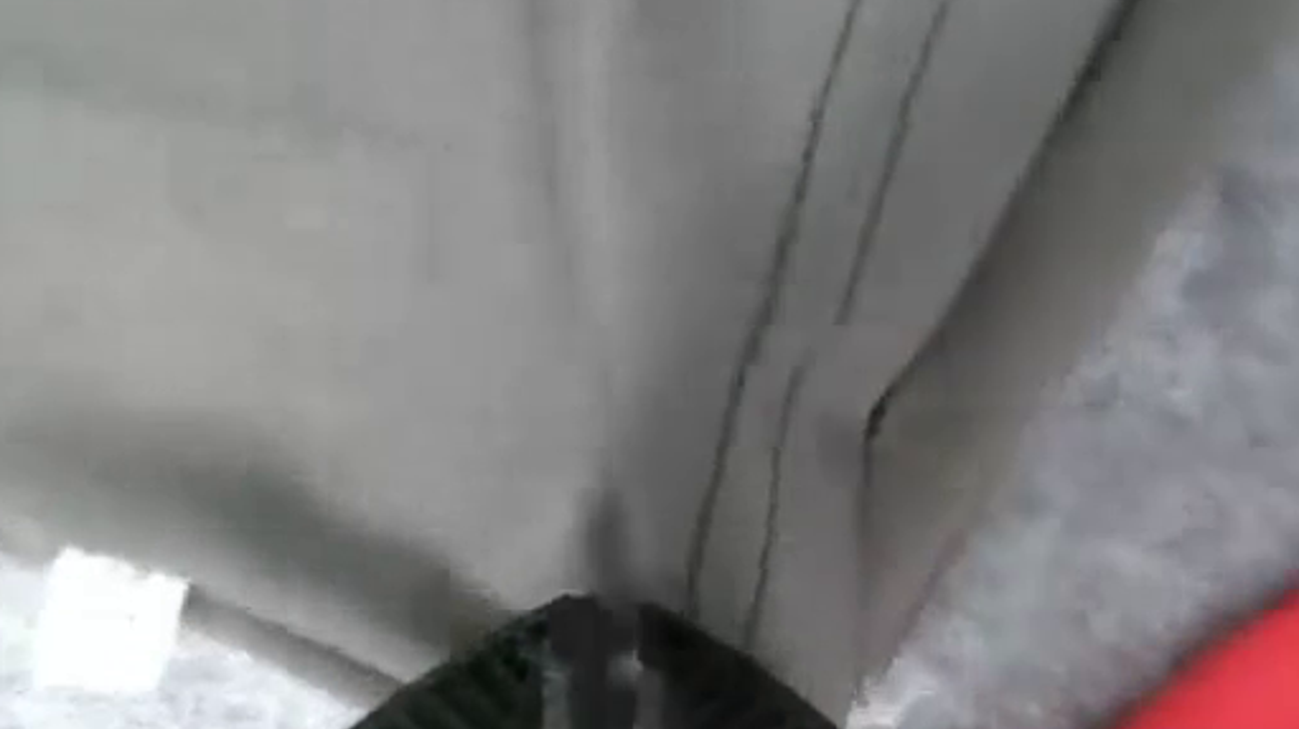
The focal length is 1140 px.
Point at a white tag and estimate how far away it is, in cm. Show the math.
Position in the image: (108, 623)
Opposite edges: (41, 613), (171, 646)
Apparent size = sqrt((171 - 41)**2 + (646 - 613)**2) = 134 px
Real size ~ 1.9 cm
Depth = focal length * real size / apparent size = 1140 * 1.9 / 134 = 16.2 cm
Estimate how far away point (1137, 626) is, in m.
0.13
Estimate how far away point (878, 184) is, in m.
0.10
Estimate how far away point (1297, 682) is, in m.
0.11
